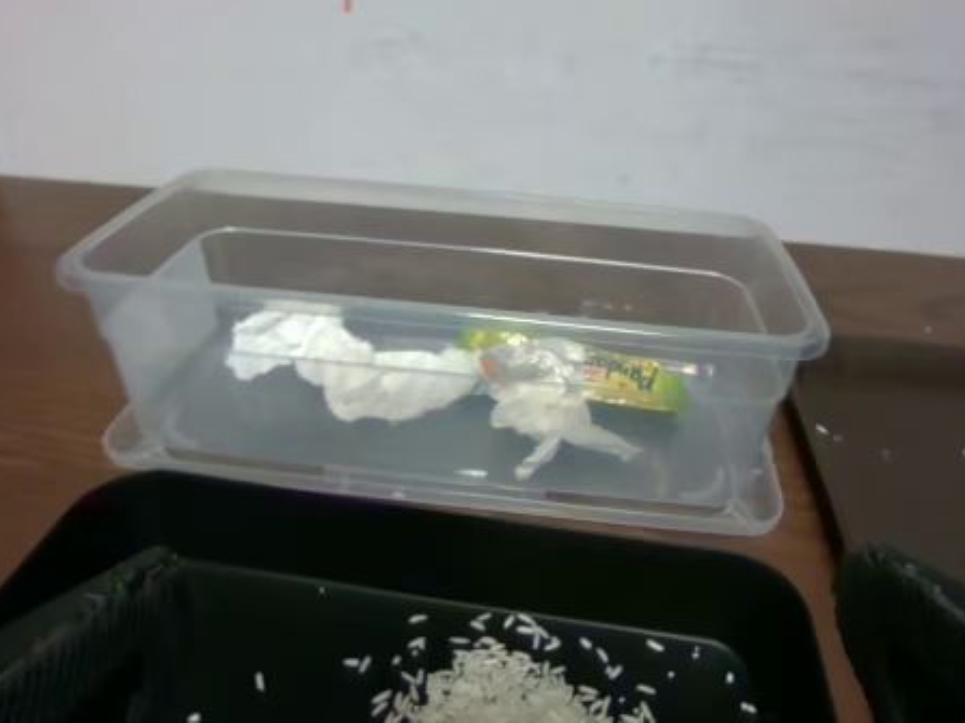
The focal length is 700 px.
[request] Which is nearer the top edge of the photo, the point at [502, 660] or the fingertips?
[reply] the fingertips
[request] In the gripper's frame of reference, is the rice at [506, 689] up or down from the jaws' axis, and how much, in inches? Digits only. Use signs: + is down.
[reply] 6.0
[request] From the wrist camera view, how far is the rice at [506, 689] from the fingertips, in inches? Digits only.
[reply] 7.2
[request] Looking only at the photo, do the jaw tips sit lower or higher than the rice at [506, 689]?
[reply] higher
